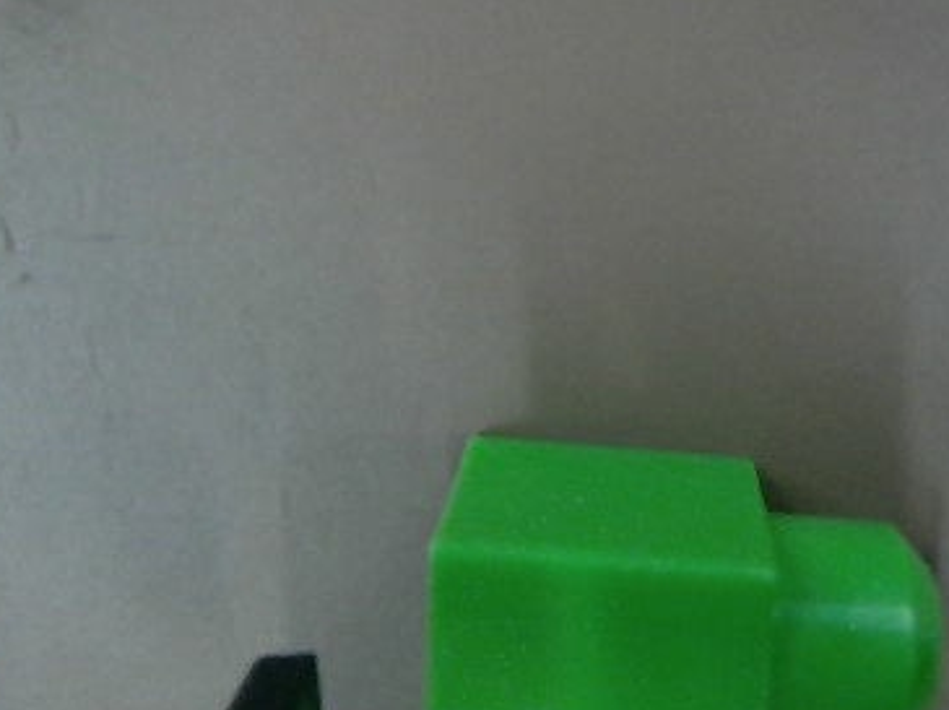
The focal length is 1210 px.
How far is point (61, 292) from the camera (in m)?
0.160
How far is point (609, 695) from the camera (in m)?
0.132
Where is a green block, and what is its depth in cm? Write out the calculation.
Position in the image: (672, 664)
Opposite edges: (432, 650), (937, 663)
Size in pixels = sqrt((937 - 432)**2 + (663 - 650)**2) = 505 px
Physical size ~ 5.8 cm
Distance from the camera = focal length * physical size / size in pixels = 1210 * 5.8 / 505 = 13.9 cm
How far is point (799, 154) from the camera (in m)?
0.150
